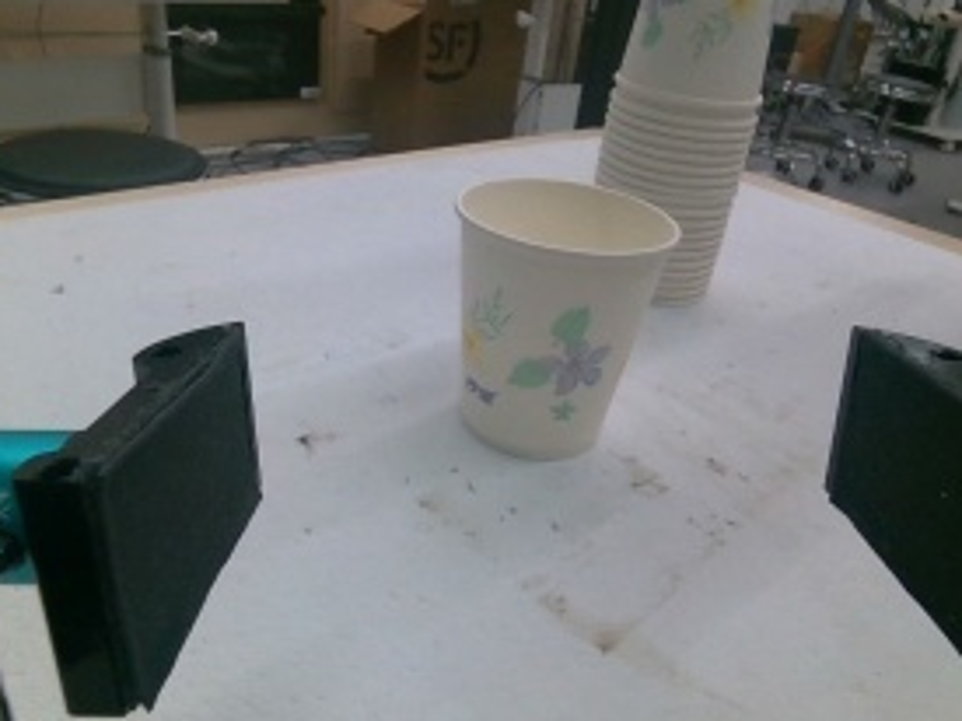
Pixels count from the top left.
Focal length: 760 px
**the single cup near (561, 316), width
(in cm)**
5.8 cm

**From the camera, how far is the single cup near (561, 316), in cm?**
23.1 cm

